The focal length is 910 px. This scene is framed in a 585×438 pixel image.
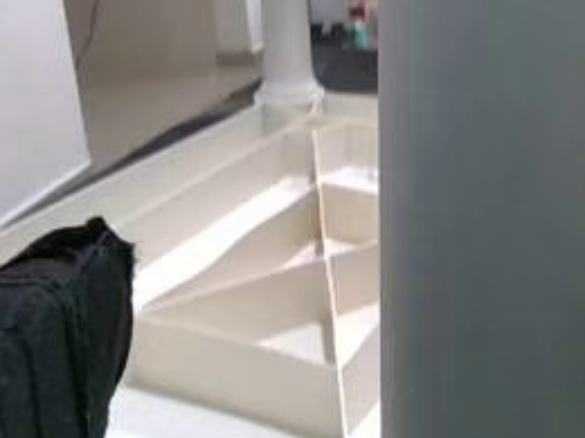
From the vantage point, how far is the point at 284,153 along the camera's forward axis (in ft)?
1.796

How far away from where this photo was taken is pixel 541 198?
92 millimetres

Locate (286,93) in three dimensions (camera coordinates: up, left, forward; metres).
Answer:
(0.079, 0.002, 0.570)

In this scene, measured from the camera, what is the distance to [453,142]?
0.301ft

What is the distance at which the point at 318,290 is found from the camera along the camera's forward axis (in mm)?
360

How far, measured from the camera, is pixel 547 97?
9.1 cm

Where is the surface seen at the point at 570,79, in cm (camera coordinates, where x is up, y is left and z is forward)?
(1.4, -2.8, 9.1)

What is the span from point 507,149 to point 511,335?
0.064ft

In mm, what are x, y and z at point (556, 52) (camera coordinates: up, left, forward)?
(17, -27, 90)

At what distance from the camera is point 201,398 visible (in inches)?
12.10

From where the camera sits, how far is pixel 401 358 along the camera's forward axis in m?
0.105

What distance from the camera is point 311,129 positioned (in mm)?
563

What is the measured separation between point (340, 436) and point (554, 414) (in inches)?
7.40

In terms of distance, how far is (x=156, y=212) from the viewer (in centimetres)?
45.8

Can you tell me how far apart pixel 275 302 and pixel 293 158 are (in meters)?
0.205
